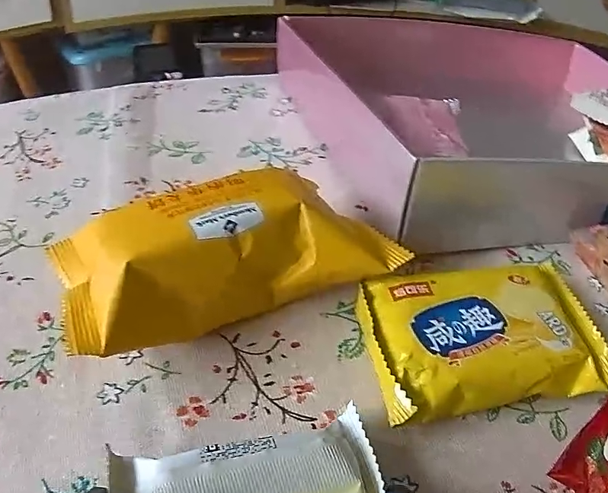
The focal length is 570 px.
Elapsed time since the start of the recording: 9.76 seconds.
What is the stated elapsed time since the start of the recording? The stated elapsed time is 9.76 seconds.
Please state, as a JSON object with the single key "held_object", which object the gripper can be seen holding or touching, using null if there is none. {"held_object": null}
Out of the small yellow packet at 485,337 and the point at 111,182, which is closer in? small yellow packet at 485,337
Give me the range from the camera to the point at 369,399. In centimeters, please. 18.2
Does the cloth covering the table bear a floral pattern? Yes, the cloth bears a floral pattern.
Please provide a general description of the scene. Several sealed packets in various colours lie on a table covered with a pale, floral-patterned cloth. An open box with pink and silver-grey sides stands behind them and contains a small pink packet. Shelving with stored items, including a container with a blue lid, is visible in the background.
